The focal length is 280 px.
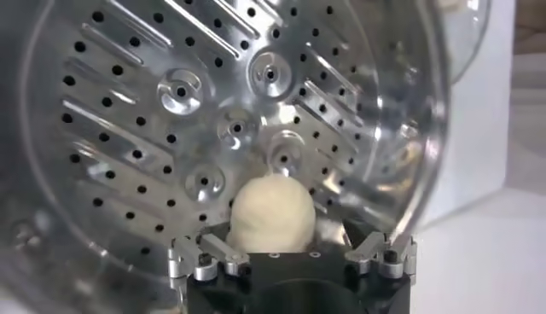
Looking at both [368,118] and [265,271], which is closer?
[265,271]

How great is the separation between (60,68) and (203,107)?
9.4 cm

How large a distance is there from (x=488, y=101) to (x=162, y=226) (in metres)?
0.605

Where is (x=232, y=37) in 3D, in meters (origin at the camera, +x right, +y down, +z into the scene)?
(-0.033, -0.095, 0.214)

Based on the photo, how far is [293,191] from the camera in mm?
243

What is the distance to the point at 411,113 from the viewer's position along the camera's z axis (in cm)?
23.2

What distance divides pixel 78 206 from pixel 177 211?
0.070 metres

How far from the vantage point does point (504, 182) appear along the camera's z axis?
626 mm

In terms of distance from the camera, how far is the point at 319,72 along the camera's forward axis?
0.804ft

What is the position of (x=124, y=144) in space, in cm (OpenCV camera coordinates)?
(-11.1, -1.3, 20.6)

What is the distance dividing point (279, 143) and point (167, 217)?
0.366 feet

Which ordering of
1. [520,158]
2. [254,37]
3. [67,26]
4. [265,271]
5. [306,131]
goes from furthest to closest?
[520,158], [306,131], [254,37], [67,26], [265,271]

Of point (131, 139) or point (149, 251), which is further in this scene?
point (149, 251)

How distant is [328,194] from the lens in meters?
0.275

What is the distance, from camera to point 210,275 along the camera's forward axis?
0.145 meters

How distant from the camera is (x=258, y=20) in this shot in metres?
0.218

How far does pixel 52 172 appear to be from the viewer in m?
0.191

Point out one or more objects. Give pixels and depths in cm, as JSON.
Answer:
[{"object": "baozi", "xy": [272, 213], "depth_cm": 23.7}]
